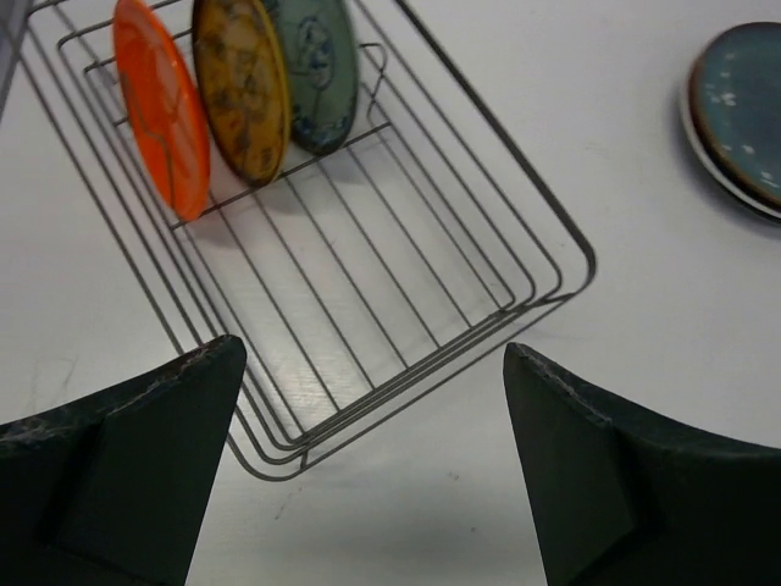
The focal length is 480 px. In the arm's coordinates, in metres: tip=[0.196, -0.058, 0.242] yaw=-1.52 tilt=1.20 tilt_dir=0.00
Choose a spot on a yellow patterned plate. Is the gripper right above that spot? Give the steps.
Yellow patterned plate: pixel (237, 54)
Spot straight below the gripper: (342, 412)
Error right in the picture ≈ -0.088 m
Error up in the picture ≈ 0.238 m
Picture right, in the arm's axes = (cos(yaw), sin(yaw)) = (cos(-1.52), sin(-1.52)) = (0.051, -0.999)
Picture up, in the arm's axes = (-sin(yaw), cos(yaw)) = (0.999, 0.051)
Move = error right · picture right + error up · picture up = -0.088 · (0.051, -0.999) + 0.238 · (0.999, 0.051) = (0.233, 0.100) m
New position = tip + move = (0.196, -0.058) + (0.233, 0.100) = (0.429, 0.042) m
Distance to move = √(0.233² + 0.100²) = 0.254 m
Lined up (within 0.02 m)? 0.254 ≥ 0.02, so no
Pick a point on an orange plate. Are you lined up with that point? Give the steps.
Orange plate: pixel (166, 116)
Spot straight below the gripper: (342, 412)
Error right in the picture ≈ -0.135 m
Error up in the picture ≈ 0.195 m
Picture right, in the arm's axes = (cos(yaw), sin(yaw)) = (cos(-1.52), sin(-1.52)) = (0.051, -0.999)
Picture up, in the arm's axes = (-sin(yaw), cos(yaw)) = (0.999, 0.051)
Move = error right · picture right + error up · picture up = -0.135 · (0.051, -0.999) + 0.195 · (0.999, 0.051) = (0.188, 0.145) m
New position = tip + move = (0.196, -0.058) + (0.188, 0.145) = (0.384, 0.087) m
Distance to move = √(0.188² + 0.145²) = 0.237 m
Lined up (within 0.02 m)? 0.237 ≥ 0.02, so no
